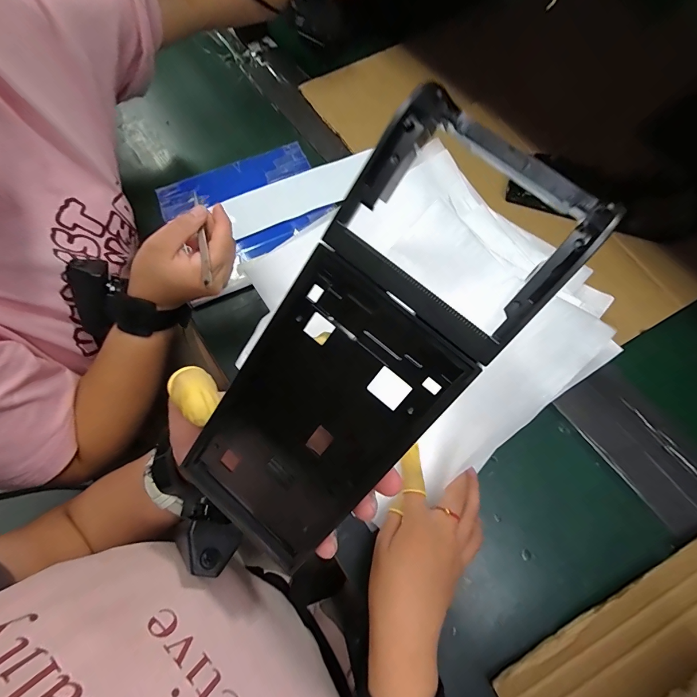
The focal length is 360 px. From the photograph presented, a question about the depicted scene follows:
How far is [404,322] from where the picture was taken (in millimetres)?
131

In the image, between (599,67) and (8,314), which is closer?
(8,314)

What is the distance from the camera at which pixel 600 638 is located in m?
0.289

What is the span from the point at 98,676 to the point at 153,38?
22.40 inches

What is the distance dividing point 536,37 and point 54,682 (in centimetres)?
91.1

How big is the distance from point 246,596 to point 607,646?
0.293 meters

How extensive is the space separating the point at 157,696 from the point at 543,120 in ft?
2.822

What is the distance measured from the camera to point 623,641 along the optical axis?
28.9 centimetres

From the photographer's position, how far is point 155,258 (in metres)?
0.303

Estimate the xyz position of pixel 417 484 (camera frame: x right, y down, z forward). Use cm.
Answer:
(5.8, 11.4, 30.0)

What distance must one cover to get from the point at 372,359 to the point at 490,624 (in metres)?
0.307

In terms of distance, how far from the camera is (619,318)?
0.390 m

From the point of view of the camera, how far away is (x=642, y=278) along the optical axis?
0.413 metres

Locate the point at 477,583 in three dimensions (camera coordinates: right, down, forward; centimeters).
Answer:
(11.5, 20.9, 31.7)

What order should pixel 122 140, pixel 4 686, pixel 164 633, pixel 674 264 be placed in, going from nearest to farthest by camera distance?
pixel 4 686
pixel 164 633
pixel 674 264
pixel 122 140

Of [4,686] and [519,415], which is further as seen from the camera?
[519,415]

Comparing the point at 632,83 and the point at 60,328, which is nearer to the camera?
the point at 60,328

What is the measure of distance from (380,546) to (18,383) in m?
0.326

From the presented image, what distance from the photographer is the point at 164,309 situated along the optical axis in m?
0.335

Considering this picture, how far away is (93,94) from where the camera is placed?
1.285 ft

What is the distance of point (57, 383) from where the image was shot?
0.332 m

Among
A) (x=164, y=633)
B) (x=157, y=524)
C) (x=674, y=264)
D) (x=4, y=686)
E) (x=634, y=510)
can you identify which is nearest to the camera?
(x=4, y=686)

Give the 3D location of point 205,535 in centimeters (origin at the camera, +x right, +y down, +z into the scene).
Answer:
(-8.7, 11.3, 21.6)
